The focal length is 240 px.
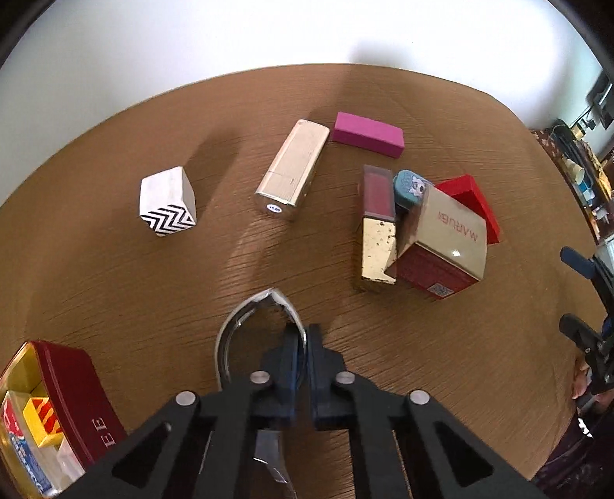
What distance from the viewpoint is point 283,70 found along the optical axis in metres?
0.239

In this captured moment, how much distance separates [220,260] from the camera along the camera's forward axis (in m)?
0.132

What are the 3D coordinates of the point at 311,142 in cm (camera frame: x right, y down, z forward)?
(0.3, -7.2, 15.1)

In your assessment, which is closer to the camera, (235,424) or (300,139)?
(235,424)

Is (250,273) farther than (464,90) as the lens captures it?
No

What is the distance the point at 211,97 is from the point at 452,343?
30.3 centimetres

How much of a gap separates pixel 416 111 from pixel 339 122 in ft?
0.397

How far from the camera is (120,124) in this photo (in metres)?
0.187

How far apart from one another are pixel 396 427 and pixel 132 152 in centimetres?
26.5

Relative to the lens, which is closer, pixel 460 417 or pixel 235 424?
pixel 235 424

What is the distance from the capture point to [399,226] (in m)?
0.142

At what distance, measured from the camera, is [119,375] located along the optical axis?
9.5 centimetres

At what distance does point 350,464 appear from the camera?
9.0cm

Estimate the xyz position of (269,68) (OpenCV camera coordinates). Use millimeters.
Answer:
(-46, -234, 242)

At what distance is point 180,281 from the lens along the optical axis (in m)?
0.124

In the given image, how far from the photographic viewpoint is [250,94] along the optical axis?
0.675ft

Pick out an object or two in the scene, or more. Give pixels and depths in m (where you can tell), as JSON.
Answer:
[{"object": "flat red box", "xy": [475, 202], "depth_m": 0.112}, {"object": "white cube", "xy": [168, 201], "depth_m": 0.112}, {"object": "gold-topped carton", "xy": [445, 246], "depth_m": 0.103}, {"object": "dark red tin", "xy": [77, 382]}, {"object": "little blue eraser", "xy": [410, 188], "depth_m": 0.142}, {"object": "pink block", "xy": [367, 134], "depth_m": 0.172}]
